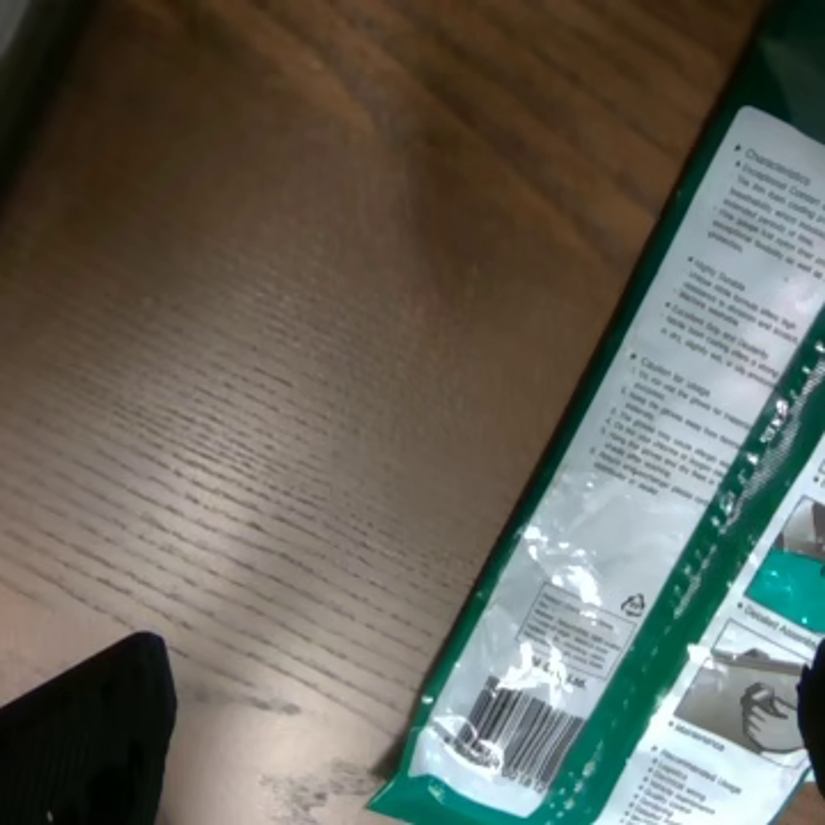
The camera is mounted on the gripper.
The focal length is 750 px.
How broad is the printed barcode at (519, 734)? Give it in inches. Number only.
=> 1.4
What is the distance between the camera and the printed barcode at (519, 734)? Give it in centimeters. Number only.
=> 25.1
